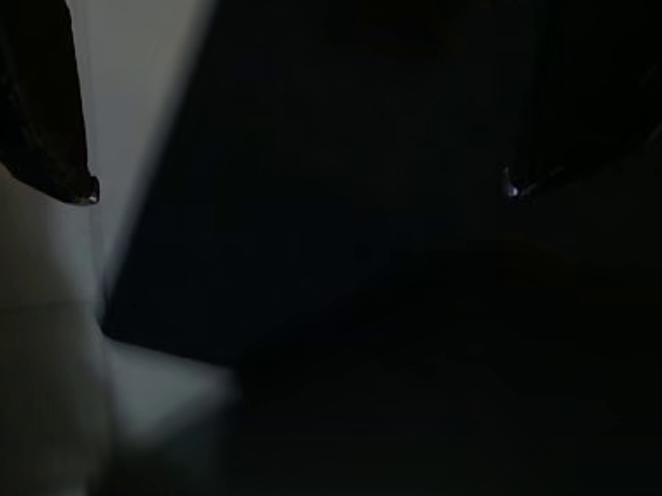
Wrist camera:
Query: Along the viewing direction, how far away is the point at 194,81?
Result: 28.5 in
Query: What distance separates the point at 27,325 from the camera?
Result: 29.6 in
Query: Could you estimate how far the point at 130,289 is from the camera?
Result: 30.9 in
Query: Which one is farther, camera-wise: the point at 91,458 or the point at 159,70?
Result: The point at 91,458
Query: At what distance from the camera does the point at 128,449 appear?
Result: 32.8 in
Query: Check: the point at 317,289 nearer than 10 in to camera?
Result: Nope
Query: Next, the distance between the point at 130,289 and the point at 27,325.
Result: 4.9 in
Query: How far is the point at 194,81 away from the point at 91,458?
Result: 18.7 in
